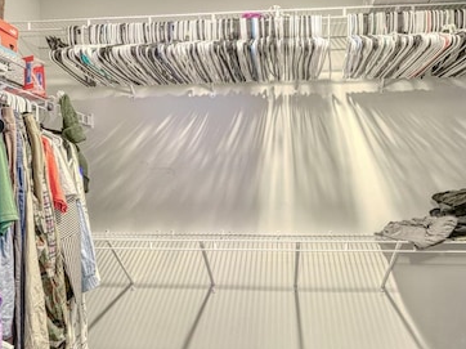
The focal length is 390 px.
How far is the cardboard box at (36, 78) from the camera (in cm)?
162.1
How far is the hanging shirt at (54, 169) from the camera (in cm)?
145.0
